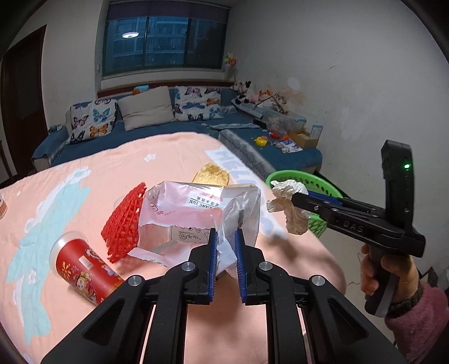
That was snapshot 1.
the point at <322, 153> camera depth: 1.54 meters.
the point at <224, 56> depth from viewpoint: 2.40 meters.
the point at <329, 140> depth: 1.43 meters.
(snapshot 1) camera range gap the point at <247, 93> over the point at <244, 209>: 1.94 meters.
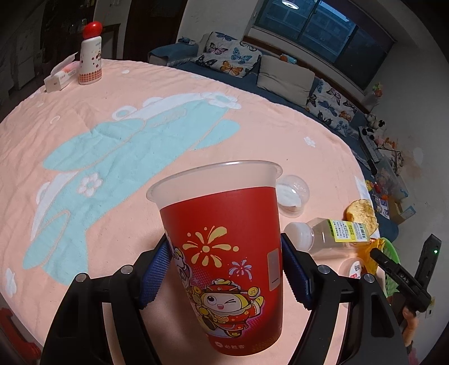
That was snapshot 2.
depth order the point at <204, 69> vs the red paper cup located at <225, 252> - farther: The point at <204, 69>.
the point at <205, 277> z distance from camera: 0.08 meters.
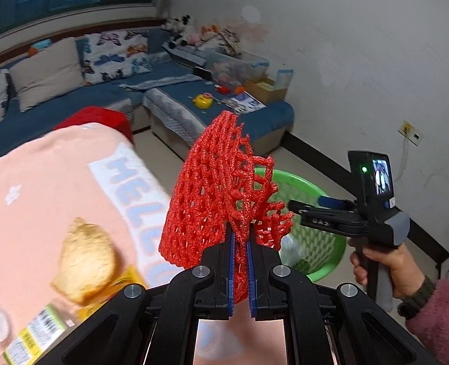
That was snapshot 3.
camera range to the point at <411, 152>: 1.00 meters.
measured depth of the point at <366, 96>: 1.09 meters.
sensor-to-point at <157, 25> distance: 1.85 meters.
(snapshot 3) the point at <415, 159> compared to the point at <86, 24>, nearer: The point at <415, 159>.
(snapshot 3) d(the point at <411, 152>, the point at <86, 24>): 3.16 meters.
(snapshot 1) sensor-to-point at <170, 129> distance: 1.61 meters.
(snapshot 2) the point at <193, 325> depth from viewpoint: 0.13 meters.
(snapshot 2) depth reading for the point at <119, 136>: 0.24 meters.
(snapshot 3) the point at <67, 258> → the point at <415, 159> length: 1.63 meters.
